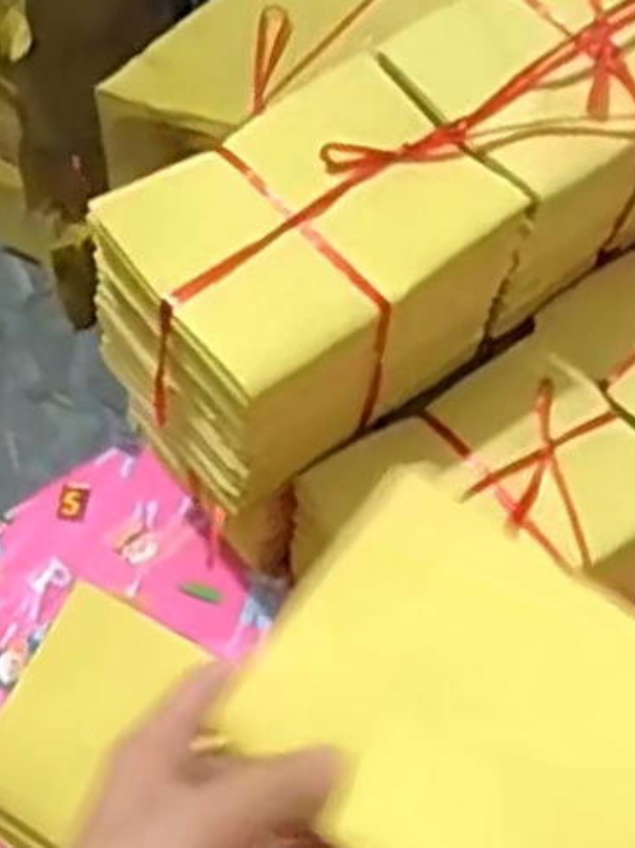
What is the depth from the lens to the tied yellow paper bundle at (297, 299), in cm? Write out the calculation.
Opposite edges: (431, 119), (141, 430)
Physical size across the view ≈ 20.6 cm
Apparent size = sqrt((431 - 141)^2 + (430 - 119)^2) = 425 px
Focal length ≈ 1260 px
Distance from the camera = focal length * physical size / apparent size = 1260 * 20.6 / 425 = 61.1 cm
